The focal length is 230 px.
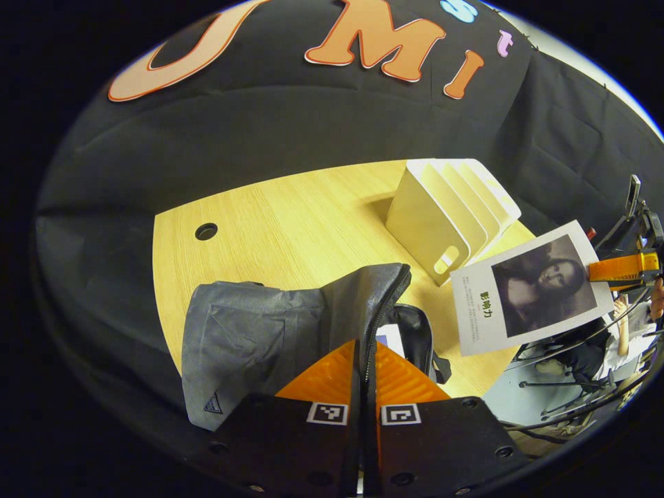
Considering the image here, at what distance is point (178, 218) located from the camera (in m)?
0.52

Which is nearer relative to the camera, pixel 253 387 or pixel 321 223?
pixel 253 387

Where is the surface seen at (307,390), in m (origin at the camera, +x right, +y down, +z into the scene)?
(-0.014, 0.073, 0.082)

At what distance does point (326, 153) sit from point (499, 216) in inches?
22.59

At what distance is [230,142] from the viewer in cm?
47.3

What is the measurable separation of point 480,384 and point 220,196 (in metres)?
0.85

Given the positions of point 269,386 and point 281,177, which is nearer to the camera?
point 269,386

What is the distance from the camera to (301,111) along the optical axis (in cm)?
49.0

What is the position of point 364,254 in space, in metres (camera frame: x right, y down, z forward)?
(0.074, 0.013, 0.503)

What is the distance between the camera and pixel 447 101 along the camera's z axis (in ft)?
1.88

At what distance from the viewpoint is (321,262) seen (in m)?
0.48

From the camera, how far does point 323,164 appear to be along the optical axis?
70.7 cm

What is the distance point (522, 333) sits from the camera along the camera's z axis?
16.8 centimetres

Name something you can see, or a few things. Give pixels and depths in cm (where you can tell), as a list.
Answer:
- white bookshelf (449,207)
- grey schoolbag (252,339): 29.8 cm
- wooden table (307,222): 55.4 cm
- book (389,337)
- seated person (629,333)

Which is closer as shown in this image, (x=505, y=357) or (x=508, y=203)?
(x=505, y=357)

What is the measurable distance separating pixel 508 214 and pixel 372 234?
390 millimetres

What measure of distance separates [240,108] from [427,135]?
0.71 m

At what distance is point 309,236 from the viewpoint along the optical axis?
52.4cm
